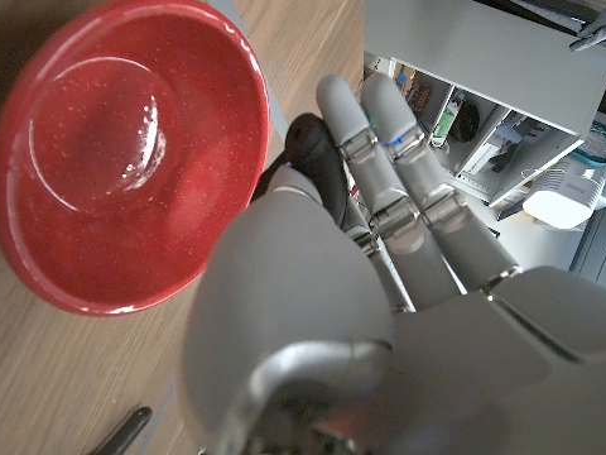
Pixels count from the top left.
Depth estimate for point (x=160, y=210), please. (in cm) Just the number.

22.4

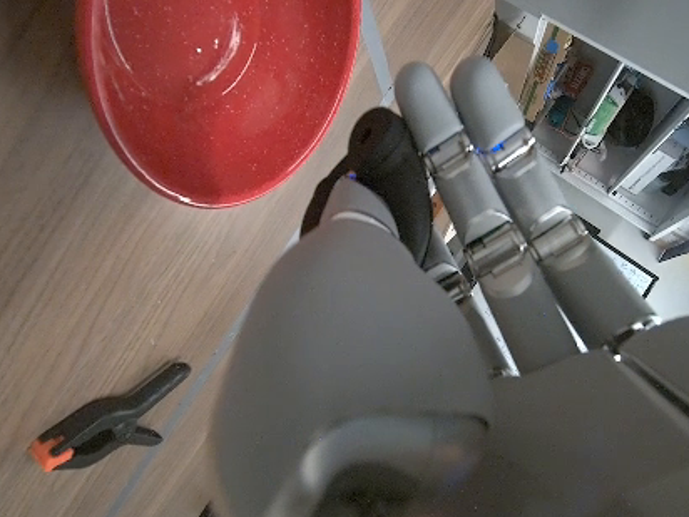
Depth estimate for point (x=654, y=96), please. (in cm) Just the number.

174.2

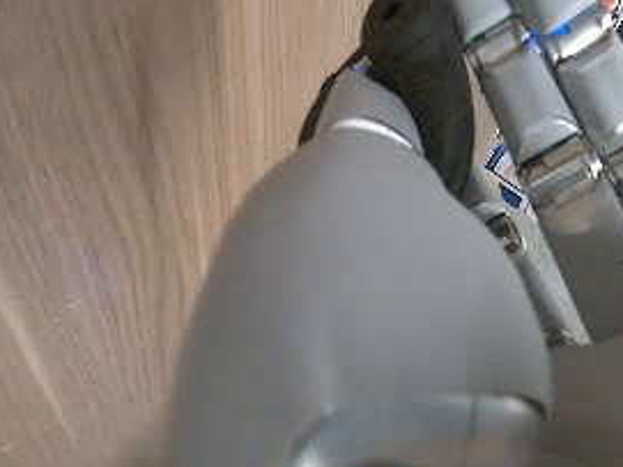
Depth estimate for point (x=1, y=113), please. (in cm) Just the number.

23.3

